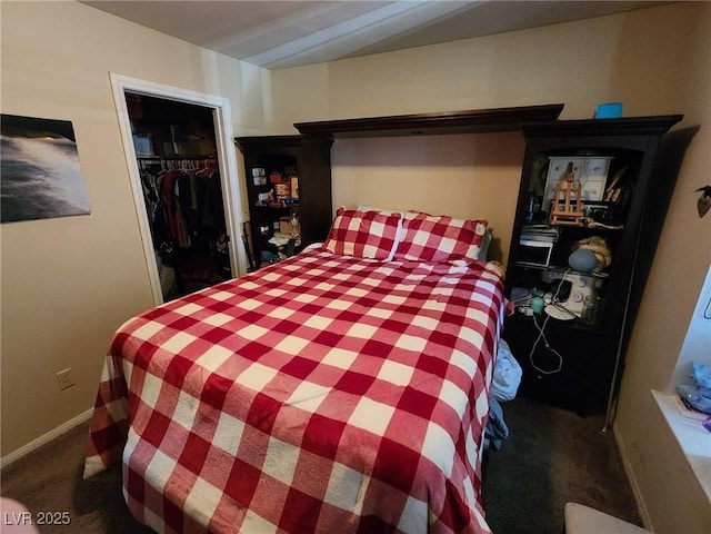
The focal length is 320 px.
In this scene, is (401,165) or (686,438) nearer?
(686,438)

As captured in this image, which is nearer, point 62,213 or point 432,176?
point 62,213

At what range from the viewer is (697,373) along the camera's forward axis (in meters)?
1.25

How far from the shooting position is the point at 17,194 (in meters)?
1.52

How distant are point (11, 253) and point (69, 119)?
2.43 ft

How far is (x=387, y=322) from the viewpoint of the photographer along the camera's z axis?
1359 millimetres

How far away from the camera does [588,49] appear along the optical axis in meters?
1.87

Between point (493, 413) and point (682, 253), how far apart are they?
1.10 m

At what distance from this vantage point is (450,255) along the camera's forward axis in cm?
211

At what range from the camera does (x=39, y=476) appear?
157cm

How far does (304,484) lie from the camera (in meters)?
0.86

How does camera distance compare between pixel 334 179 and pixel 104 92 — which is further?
pixel 334 179

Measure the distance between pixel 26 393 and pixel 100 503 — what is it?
0.76 meters

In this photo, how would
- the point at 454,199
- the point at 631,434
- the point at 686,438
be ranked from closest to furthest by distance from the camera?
the point at 686,438 → the point at 631,434 → the point at 454,199

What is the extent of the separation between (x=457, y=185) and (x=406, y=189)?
405 millimetres

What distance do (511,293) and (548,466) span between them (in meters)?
0.95

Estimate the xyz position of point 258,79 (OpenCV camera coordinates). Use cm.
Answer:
(-85, -164, 276)

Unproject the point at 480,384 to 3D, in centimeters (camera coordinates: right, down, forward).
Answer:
(45, 42, 112)

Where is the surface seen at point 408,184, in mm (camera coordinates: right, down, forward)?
(428, -672, 2557)

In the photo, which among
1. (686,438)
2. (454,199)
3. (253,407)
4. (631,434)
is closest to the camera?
(253,407)

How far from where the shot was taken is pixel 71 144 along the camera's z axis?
1677 millimetres

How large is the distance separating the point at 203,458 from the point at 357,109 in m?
2.52

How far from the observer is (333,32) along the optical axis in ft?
6.81
